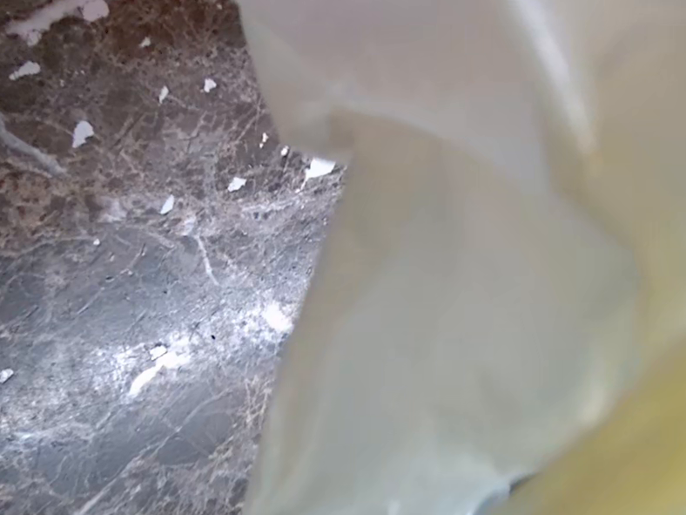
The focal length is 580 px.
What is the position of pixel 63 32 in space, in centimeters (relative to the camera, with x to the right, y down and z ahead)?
(-8.6, -6.5, 17.4)

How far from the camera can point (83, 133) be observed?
0.18m

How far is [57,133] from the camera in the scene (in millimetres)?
178

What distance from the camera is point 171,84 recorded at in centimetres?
19.3

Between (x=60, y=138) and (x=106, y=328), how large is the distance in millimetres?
60

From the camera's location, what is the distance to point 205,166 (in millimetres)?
203

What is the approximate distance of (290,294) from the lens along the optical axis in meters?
0.23

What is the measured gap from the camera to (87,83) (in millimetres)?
180

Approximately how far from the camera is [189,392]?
0.21 metres

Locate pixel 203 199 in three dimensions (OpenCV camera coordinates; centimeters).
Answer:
(-5.0, -1.9, 20.5)

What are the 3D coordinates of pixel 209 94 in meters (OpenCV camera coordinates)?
(-0.047, -0.053, 0.200)

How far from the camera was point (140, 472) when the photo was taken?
20.9 cm

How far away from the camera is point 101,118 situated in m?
0.18
